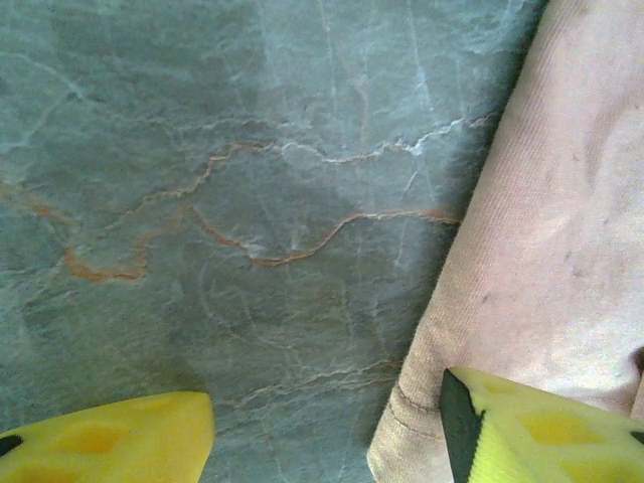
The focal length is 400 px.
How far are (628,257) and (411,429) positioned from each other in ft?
0.246

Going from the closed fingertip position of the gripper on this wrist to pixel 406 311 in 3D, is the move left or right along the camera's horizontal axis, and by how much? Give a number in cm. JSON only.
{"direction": "right", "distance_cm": 2.1}

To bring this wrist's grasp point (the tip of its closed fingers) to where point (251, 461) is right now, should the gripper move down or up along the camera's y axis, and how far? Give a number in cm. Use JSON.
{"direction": "down", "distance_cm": 2.1}

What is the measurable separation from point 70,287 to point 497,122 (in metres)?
0.092

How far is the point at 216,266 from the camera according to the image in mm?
78

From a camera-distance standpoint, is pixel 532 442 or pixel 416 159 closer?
pixel 532 442

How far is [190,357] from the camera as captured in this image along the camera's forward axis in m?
0.084

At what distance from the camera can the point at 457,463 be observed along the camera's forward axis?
0.084 m

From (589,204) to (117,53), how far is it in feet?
0.346

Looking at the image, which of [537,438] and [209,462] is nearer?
[537,438]

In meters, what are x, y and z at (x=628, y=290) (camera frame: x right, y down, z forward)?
(0.088, 0.013, 0.111)

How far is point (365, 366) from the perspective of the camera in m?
0.100

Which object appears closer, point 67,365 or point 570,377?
point 67,365

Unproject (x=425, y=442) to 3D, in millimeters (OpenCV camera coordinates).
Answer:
(28, 51, 101)

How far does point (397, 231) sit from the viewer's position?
88mm

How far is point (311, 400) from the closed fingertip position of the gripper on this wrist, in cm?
0.7

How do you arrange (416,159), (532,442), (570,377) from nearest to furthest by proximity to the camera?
(532,442) < (416,159) < (570,377)

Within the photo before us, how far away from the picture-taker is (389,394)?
107 mm

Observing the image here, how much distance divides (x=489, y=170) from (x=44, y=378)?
0.100 m

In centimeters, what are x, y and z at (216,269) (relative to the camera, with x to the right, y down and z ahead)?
(-2.0, 0.5, 7.8)

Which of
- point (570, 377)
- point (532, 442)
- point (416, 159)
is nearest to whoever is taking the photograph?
point (532, 442)

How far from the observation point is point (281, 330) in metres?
0.088

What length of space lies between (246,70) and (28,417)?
0.078m

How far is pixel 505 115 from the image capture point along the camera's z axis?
0.279 ft

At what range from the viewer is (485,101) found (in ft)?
0.274

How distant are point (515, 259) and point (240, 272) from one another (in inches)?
2.53

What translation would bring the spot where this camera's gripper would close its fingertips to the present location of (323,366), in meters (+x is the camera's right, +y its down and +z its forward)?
(0.000, -0.005, 0.002)
